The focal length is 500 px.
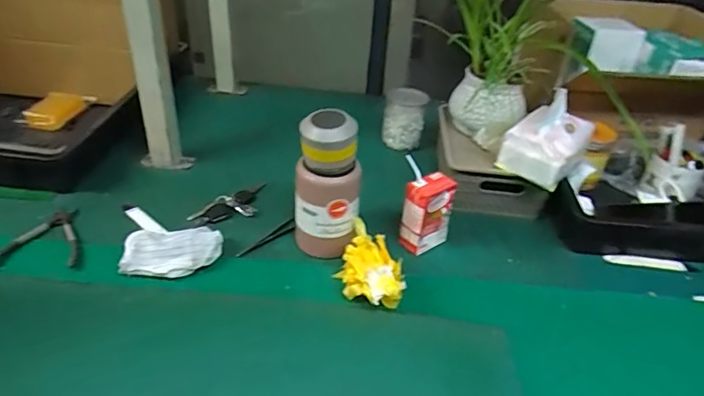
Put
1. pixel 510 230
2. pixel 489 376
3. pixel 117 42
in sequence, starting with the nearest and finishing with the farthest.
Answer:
pixel 489 376 < pixel 510 230 < pixel 117 42

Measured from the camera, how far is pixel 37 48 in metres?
0.937

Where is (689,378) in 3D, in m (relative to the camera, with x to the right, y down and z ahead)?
(0.402, 0.215, 0.598)

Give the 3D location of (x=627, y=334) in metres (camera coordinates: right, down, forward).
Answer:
(0.352, 0.174, 0.642)

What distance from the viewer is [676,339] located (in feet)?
2.101

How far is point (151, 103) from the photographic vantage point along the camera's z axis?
0.813m

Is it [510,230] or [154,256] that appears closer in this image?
[154,256]

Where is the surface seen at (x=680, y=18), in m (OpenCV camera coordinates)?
(0.691, -0.378, 1.057)

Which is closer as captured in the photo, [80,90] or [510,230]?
[510,230]

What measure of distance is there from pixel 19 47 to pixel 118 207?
430 mm

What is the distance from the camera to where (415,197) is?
27.62 inches

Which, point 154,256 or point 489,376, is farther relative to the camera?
point 154,256

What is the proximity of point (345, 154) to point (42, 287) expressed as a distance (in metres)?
0.409

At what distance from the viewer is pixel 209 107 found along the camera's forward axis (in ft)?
3.388

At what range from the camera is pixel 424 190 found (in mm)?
695

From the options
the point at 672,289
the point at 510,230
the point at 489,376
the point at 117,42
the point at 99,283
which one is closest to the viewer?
the point at 489,376

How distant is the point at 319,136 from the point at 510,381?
366 mm

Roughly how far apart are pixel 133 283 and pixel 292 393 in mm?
261

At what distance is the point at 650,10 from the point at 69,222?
117.7 cm

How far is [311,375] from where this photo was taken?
55.9 centimetres

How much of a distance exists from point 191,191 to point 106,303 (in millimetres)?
252

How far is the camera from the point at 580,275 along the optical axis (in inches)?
28.61

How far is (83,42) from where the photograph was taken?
3.067 feet
